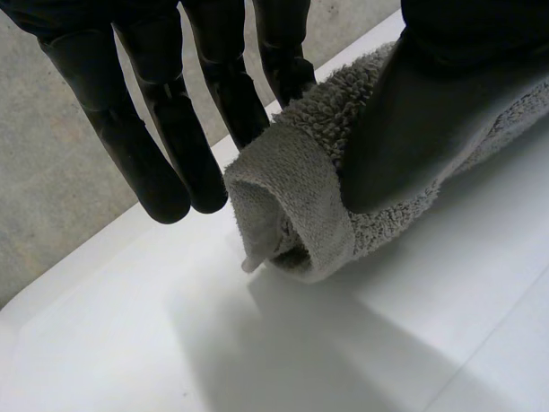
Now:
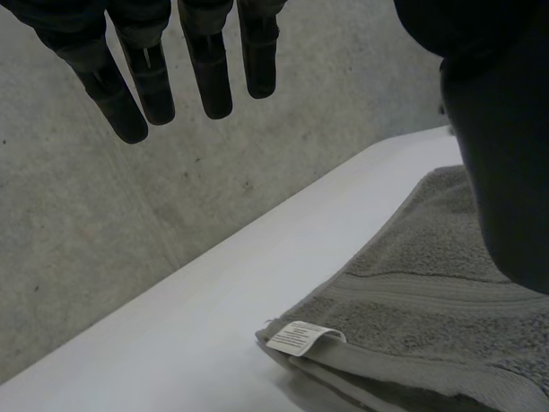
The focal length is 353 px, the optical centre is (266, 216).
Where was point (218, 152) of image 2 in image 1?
out of view
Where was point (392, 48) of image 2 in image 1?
out of view
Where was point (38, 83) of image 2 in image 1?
out of view
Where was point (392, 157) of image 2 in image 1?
out of view
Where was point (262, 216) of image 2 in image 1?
[349, 46]
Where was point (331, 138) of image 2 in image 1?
out of view
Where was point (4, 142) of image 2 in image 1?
out of view
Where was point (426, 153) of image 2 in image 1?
out of view
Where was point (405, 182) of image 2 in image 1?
out of view
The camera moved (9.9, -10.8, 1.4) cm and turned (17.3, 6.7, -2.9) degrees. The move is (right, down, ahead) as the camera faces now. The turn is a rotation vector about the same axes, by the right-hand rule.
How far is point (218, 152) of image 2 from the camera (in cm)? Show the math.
Match in image 1: out of view, so can't triangulate
Estimated depth ≈ 72.2 cm
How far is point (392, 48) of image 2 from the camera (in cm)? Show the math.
Match in image 1: out of view, so can't triangulate
Estimated depth ≈ 102.8 cm
